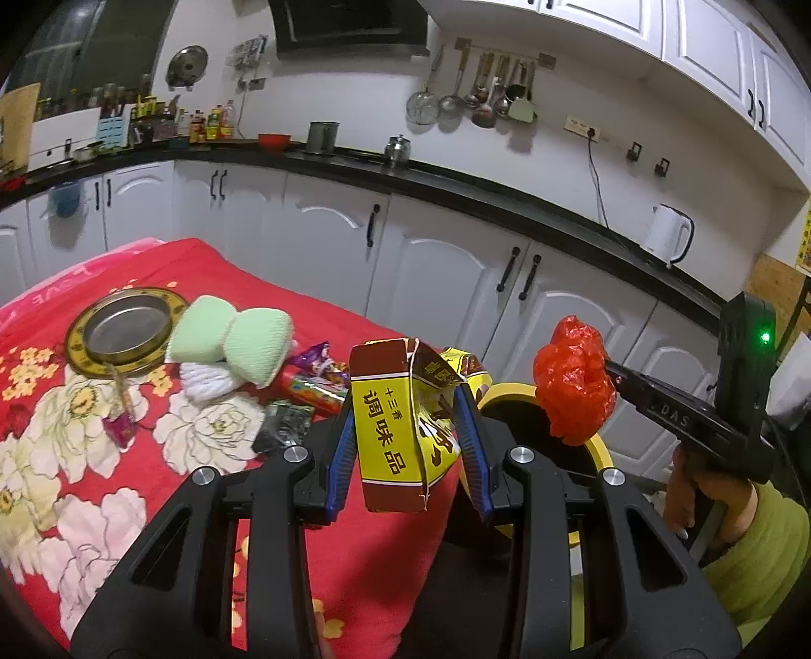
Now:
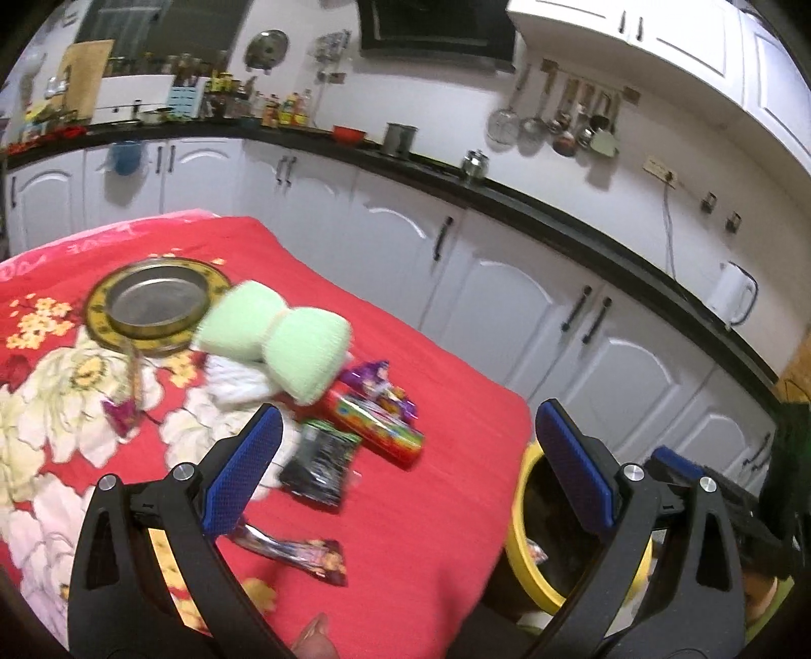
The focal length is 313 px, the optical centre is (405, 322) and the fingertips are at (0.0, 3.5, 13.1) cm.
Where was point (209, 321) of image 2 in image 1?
[175, 336]
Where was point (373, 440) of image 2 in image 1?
[324, 407]
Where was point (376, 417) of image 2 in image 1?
[324, 388]
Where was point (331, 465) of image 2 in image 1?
[293, 431]
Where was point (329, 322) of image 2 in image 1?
[273, 317]
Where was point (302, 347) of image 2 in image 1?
[255, 342]
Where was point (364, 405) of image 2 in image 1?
[313, 381]
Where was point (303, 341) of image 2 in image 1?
[255, 336]
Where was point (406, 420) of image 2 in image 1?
[348, 387]
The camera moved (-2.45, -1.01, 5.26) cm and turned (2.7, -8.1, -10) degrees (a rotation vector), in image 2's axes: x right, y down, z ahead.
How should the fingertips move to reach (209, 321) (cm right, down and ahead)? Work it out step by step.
Match in image 1: (175, 336)
Lens distortion: too large to triangulate
Estimated depth ≈ 23.5 cm
Right of the camera ≈ -17.2 cm
Down from the camera ≈ -0.1 cm
Offset = (right, down, depth) − fingertips = (-17.2, -0.1, 23.5) − (0.0, 3.5, 13.1) = (-17.2, -3.6, 10.4) cm
Would closing now pinch that exact spot? no
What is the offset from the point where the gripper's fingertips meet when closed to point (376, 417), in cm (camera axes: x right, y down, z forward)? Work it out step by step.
Match in image 1: (324, 388)
Lens distortion: small
With the camera's turn undone = (324, 388) rotated by (-2.7, 8.1, 10) degrees = (358, 390)
Shift in y = 390 − 417 = -27 px
Pixels from centre = 390 − 322 = 68 px
Depth = (focal length × move down − pixels from centre × move ahead) / shift = (313 × (-1.01) − 68 × 5.26) / (-27) = (-316.13 − 357.68) / (-27) = -673.81 / (-27) = 25.0 cm
Right of the camera ≈ -2.4 cm
Down from the camera ≈ 7.8 cm
Offset = (right, down, depth) − fingertips = (-2.4, 7.8, 25.0) − (0.0, 3.5, 13.1) = (-2.4, 4.3, 11.9) cm
Would closing now pinch that exact spot? no
